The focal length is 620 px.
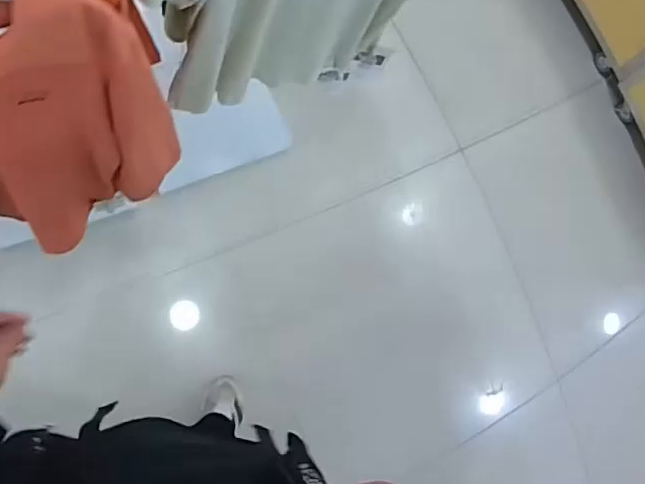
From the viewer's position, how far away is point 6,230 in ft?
4.686

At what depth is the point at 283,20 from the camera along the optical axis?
0.828 meters

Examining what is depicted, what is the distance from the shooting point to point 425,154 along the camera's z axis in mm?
1846

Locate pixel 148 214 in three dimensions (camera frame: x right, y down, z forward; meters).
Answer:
(-0.472, -0.072, 1.636)

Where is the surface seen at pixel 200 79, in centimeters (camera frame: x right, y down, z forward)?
(-17.6, -23.7, 86.4)

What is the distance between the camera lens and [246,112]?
1.575m

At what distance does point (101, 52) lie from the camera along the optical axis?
0.476 meters

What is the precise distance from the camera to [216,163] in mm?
1605

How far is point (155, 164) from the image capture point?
784mm

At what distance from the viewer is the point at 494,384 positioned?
1.792 meters

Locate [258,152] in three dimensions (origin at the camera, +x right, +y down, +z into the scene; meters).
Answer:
(-0.179, -0.250, 1.706)

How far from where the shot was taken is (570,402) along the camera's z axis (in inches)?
70.27

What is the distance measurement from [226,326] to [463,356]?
2.336 ft
